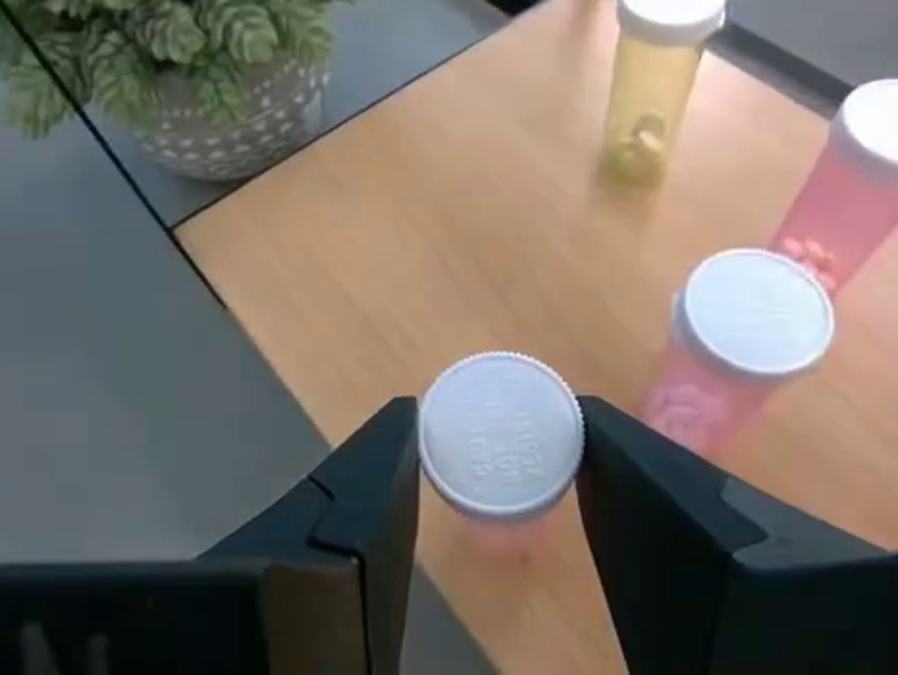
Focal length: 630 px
[request] To make space for a caption beside the small potted plant at (168, 58), away from the white cap at (500, 415), should the image be padded on the right or left edge?
[reply] Left
[request] Is it wrong to say that the small potted plant at (168, 58) sits right of the white cap at (500, 415) from the camera's point of view?
[reply] Yes
[request] Dragging both straight at the camera, does the small potted plant at (168, 58) reach it after the white cap at (500, 415)?
[reply] Yes
